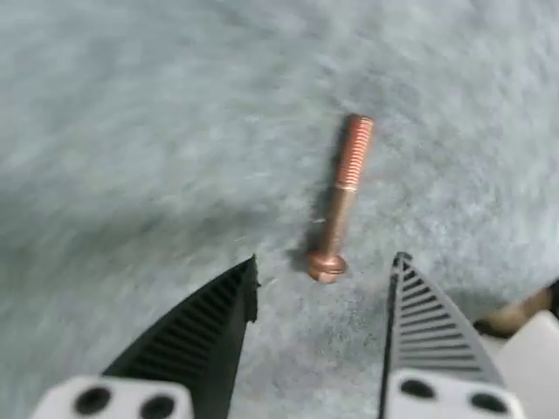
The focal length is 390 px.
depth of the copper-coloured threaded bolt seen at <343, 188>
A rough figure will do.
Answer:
Approx. 16 cm.
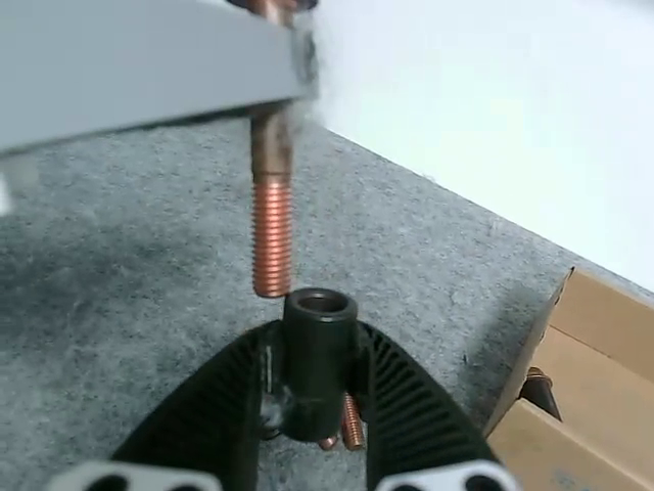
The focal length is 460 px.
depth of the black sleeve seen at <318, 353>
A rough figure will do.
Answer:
Approx. 11 cm.
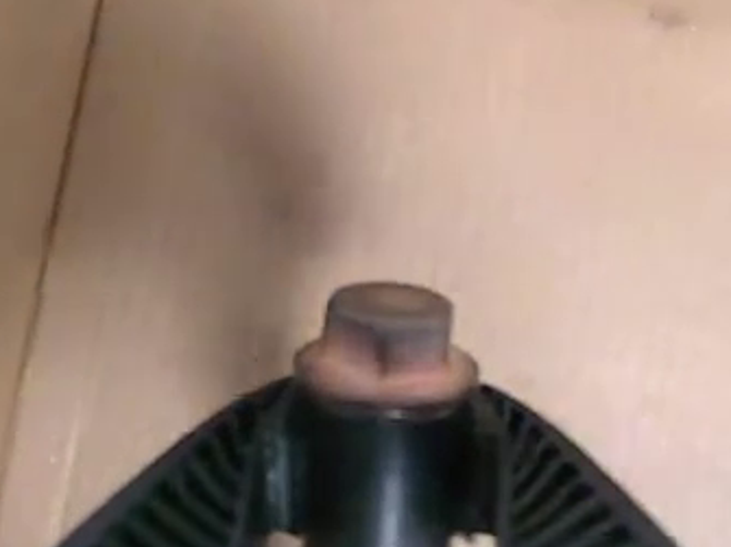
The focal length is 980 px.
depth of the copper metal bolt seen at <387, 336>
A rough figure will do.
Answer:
Approx. 11 cm.
